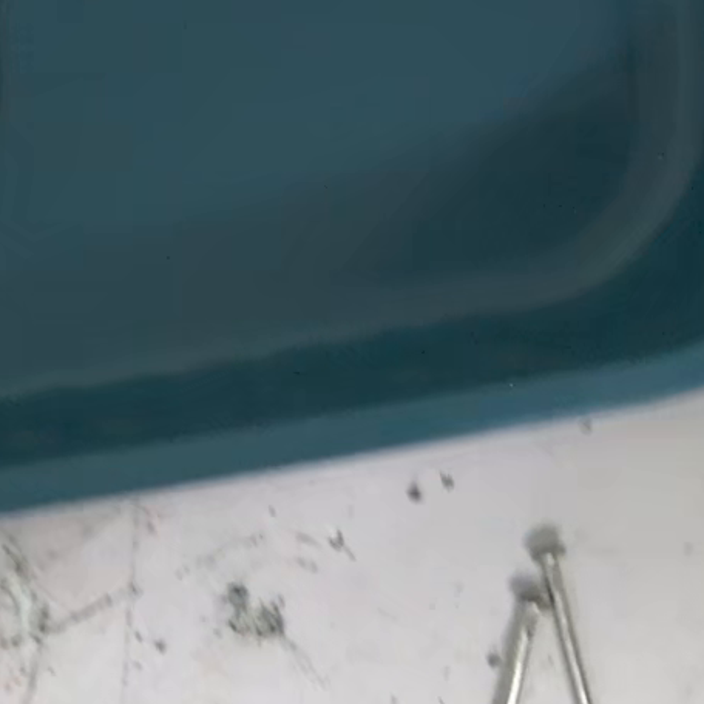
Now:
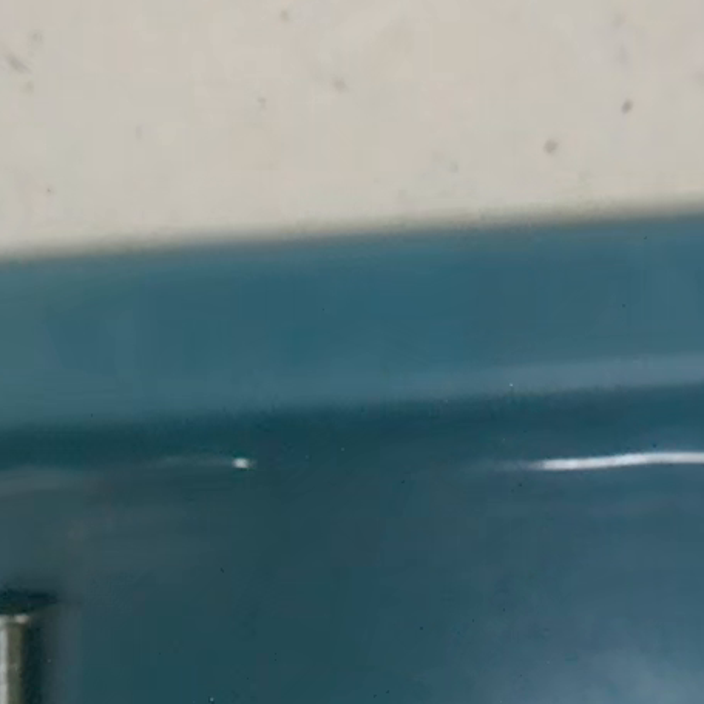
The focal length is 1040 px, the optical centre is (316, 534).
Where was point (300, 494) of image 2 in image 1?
out of view
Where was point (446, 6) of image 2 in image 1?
out of view
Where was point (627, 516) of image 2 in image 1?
out of view
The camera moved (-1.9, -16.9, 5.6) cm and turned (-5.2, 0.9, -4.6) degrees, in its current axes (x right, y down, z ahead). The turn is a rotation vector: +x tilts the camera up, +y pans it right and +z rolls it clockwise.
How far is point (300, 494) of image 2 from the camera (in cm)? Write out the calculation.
In image 1: out of view, so can't triangulate
Depth by eye ~ 10.0 cm
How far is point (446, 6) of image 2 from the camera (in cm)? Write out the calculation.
In image 1: out of view, so can't triangulate
Depth by eye ~ 9.3 cm
